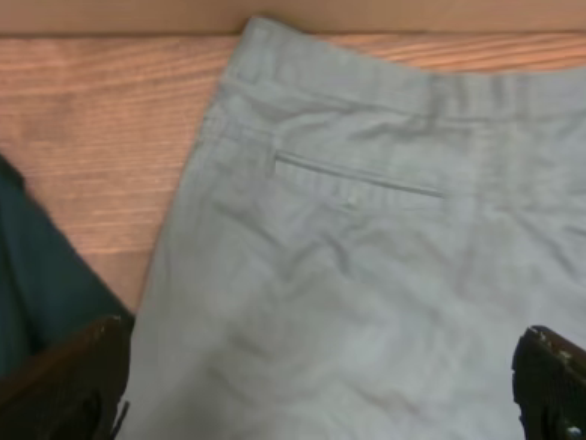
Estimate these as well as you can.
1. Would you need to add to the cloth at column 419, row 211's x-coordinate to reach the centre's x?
no
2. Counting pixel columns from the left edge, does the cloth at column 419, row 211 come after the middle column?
yes
